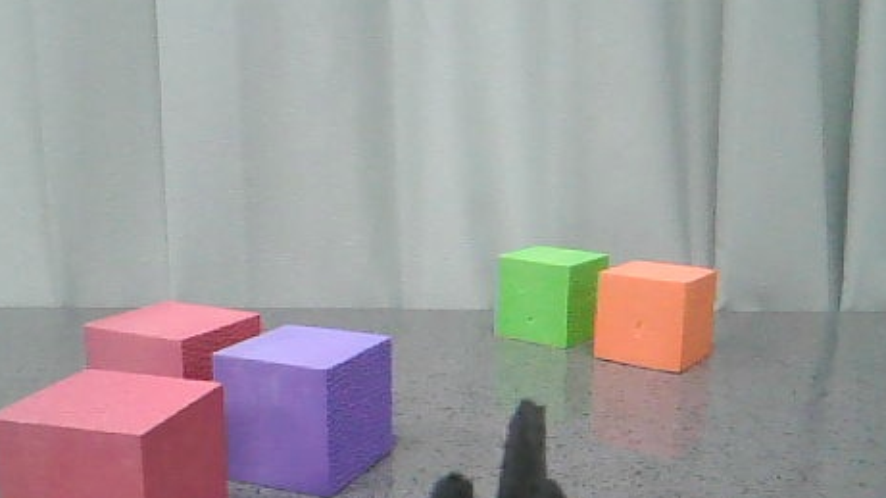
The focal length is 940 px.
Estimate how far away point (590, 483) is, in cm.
43.9
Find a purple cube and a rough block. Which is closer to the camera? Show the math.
Purple cube: pixel (306, 391), depth ≈ 40.9 cm
Rough block: pixel (656, 306), depth ≈ 60.9 cm
Compare the depths: 40.9 < 60.9
Closer: purple cube
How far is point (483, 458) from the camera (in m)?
0.467
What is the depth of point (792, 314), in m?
0.782
